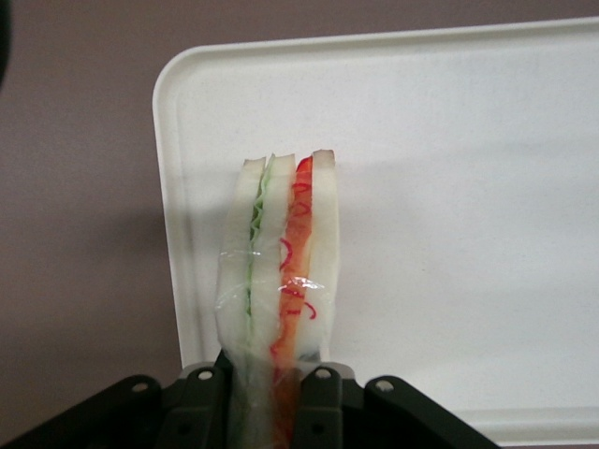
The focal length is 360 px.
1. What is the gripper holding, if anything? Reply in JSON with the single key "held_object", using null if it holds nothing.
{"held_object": "sandwich"}
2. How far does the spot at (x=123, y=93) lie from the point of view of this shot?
9.2 inches
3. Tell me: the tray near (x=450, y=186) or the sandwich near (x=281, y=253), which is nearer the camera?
The sandwich
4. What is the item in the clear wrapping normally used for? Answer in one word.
Eating
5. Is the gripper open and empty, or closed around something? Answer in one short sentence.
The gripper is closed around something.
